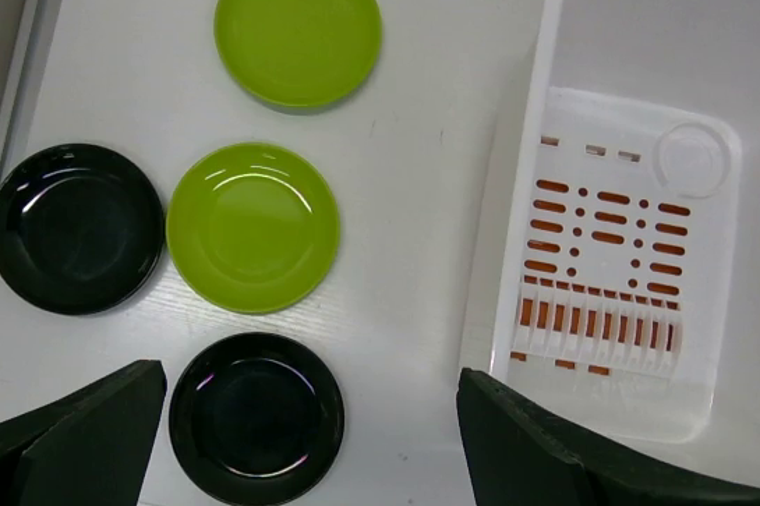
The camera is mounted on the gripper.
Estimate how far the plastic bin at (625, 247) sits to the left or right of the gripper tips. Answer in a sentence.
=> To be in line with the plastic bin at (625, 247), the fingertips should slide 27.0 cm right.
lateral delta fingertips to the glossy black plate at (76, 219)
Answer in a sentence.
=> The off-center distance of the glossy black plate at (76, 219) from the gripper centerline is 22.0 cm left.
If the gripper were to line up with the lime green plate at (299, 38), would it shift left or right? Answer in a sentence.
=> To reach the lime green plate at (299, 38), the hand has to go left.
